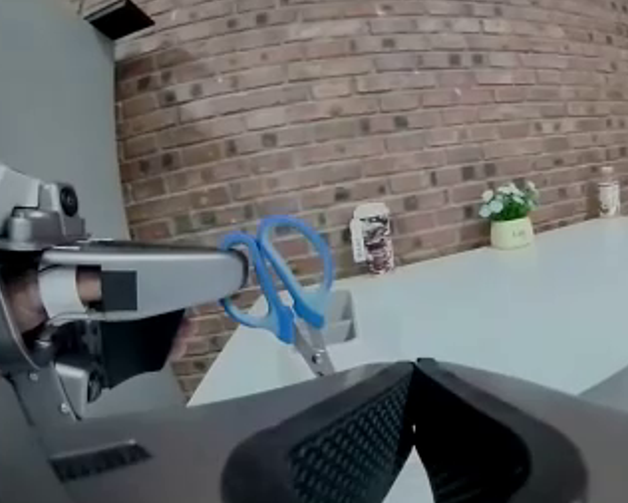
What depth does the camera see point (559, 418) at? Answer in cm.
5.4 cm
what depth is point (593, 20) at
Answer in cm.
57.8 cm
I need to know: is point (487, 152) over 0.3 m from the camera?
yes
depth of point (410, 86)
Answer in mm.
721 mm
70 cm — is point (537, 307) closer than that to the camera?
yes
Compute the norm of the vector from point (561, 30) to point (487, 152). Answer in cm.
56.4 cm
